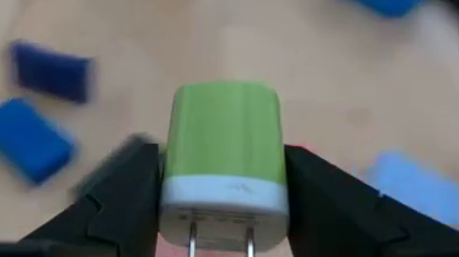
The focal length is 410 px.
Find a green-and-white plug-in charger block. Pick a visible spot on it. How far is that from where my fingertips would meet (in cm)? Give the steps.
Where the fingertips would meet: at (217, 160), depth ~ 10.9 cm
Green-and-white plug-in charger block: at (223, 188), depth ~ 7.9 cm
Forward = object depth - fingertip depth = 7.9 - 10.9 = -3.0 cm
Right of the fingertips ~ -0.1 cm
Down from the fingertips ~ 0.1 cm
Distance = sqrt(forward**2 + right**2 + down**2) = sqrt((-3.0)**2 + (-0.1)**2 + 0.1**2) = 3.0 cm
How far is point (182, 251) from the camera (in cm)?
20.5
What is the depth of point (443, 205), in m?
0.243
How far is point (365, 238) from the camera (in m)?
0.062
